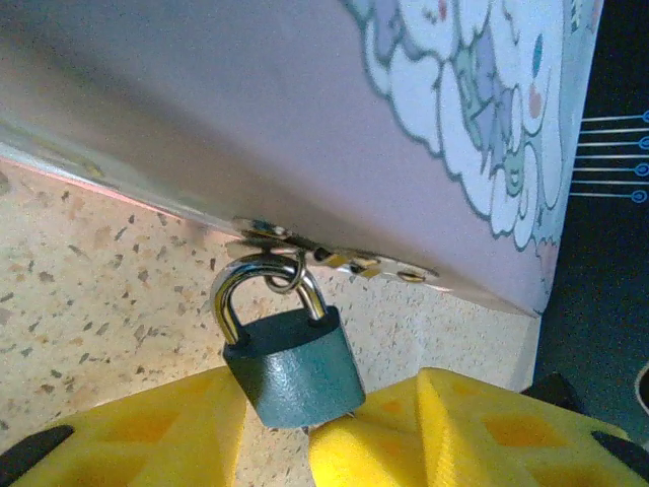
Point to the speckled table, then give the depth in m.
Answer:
(91, 274), 0.087 m

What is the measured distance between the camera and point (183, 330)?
10.7 cm

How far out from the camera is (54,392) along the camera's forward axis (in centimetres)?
8.4

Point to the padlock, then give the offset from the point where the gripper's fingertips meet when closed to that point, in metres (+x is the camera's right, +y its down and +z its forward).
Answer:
[294,370], offset (-0.007, -0.008, -0.013)

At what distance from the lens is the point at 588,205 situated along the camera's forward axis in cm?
57.4

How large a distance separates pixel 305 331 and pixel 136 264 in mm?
45

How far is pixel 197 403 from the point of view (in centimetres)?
7.1

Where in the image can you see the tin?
(304,122)

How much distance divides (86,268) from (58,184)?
19 millimetres

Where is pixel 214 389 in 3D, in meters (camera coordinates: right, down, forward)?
(-0.021, 0.029, 0.077)

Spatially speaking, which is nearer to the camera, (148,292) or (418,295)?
(148,292)

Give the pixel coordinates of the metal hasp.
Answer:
(335, 259)

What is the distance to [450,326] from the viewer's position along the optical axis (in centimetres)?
27.0

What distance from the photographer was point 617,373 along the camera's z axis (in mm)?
543

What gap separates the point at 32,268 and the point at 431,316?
0.208 metres

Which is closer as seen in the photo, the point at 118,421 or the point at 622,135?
the point at 118,421

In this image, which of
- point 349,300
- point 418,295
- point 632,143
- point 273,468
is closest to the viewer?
point 273,468

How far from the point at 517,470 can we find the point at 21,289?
0.303ft

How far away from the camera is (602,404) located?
0.552 meters

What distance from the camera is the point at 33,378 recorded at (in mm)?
81

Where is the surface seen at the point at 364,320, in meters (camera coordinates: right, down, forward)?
(0.018, 0.035, 0.180)
